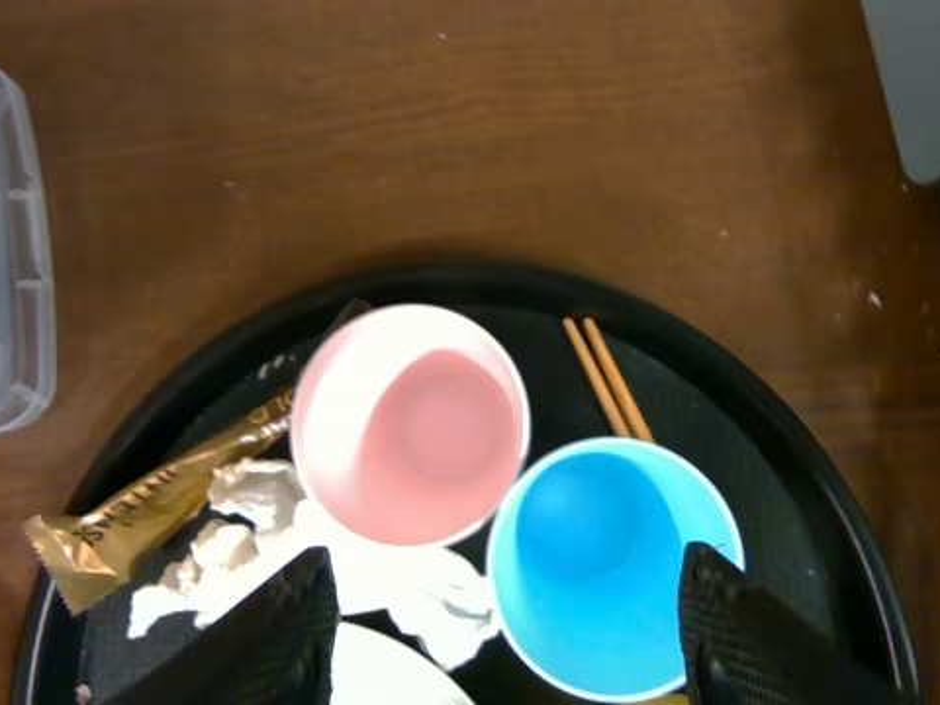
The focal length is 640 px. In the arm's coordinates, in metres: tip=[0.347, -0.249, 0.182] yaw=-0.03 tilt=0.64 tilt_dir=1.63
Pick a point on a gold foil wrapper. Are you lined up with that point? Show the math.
Gold foil wrapper: at (91, 547)
Spot straight below the gripper: (537, 511)
Gap right in the picture ≈ -0.180 m
Gap up in the picture ≈ -0.016 m
Picture right, in the arm's axes = (cos(yaw), sin(yaw)) = (cos(-0.03), sin(-0.03)) = (1.000, -0.030)
Picture up, in the arm's axes = (-sin(yaw), cos(yaw)) = (0.030, 1.000)
Move = gap right × picture right + gap up × picture up = -0.180 × (1.000, -0.030) + (-0.016) × (0.030, 1.000) = (-0.180, -0.011) m
New position = tip + move = (0.347, -0.249) + (-0.180, -0.011) = (0.167, -0.260) m
Length of the move = √((-0.180)² + (-0.011)²) = 0.180 m
Lined up (within 0.02 m)? 0.180 ≥ 0.02, so no
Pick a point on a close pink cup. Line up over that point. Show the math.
Close pink cup: at (408, 431)
Spot straight below the gripper: (537, 511)
Gap right in the picture ≈ -0.055 m
Gap up in the picture ≈ 0.033 m
Picture right, in the arm's axes = (cos(yaw), sin(yaw)) = (cos(-0.03), sin(-0.03)) = (1.000, -0.030)
Picture up, in the arm's axes = (-sin(yaw), cos(yaw)) = (0.030, 1.000)
Move = gap right × picture right + gap up × picture up = -0.055 × (1.000, -0.030) + 0.033 × (0.030, 1.000) = (-0.054, 0.035) m
New position = tip + move = (0.347, -0.249) + (-0.054, 0.035) = (0.293, -0.214) m
Length of the move = √((-0.054)² + 0.035²) = 0.064 m
Lined up before the move (within 0.02 m)? 0.064 ≥ 0.02, so no
